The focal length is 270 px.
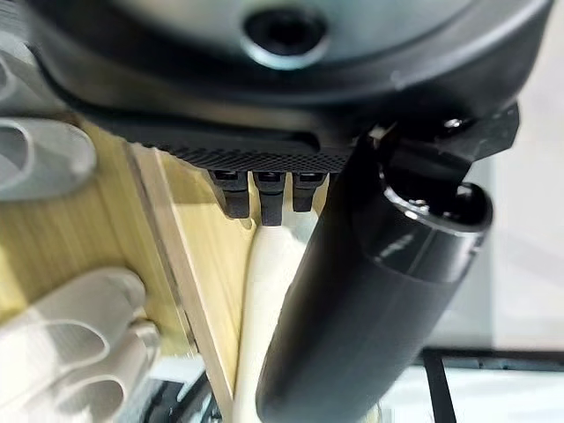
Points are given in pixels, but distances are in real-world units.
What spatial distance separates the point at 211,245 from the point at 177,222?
0.100ft

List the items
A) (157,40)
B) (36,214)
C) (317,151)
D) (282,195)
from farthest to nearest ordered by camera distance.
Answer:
1. (36,214)
2. (282,195)
3. (317,151)
4. (157,40)

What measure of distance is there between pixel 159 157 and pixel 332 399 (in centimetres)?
10.9

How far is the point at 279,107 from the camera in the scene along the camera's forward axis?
0.051 m

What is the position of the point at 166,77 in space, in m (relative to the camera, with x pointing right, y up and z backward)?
(-0.023, 0.026, -0.048)

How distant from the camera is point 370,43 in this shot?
0.145 ft

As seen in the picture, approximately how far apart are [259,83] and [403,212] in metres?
0.035

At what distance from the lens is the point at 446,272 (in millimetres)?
52

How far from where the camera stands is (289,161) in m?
0.074

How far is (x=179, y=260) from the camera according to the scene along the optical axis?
0.415 ft

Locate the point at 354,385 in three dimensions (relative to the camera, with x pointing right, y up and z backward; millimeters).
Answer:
(15, -40, -66)

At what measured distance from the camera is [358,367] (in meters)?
0.062

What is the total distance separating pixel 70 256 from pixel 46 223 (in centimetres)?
5.2

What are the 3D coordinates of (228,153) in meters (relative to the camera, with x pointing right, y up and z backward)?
(-0.017, 0.018, -0.070)

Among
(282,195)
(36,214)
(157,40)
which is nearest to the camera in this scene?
(157,40)

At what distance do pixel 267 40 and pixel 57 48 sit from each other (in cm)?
3.7

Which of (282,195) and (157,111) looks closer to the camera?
(157,111)

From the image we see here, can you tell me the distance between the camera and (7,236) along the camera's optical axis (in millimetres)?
316

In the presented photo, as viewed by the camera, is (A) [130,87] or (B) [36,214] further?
(B) [36,214]

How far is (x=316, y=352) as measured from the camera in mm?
65

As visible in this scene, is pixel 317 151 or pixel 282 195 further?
pixel 282 195

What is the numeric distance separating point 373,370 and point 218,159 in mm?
66

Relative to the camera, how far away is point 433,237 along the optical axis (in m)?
0.048
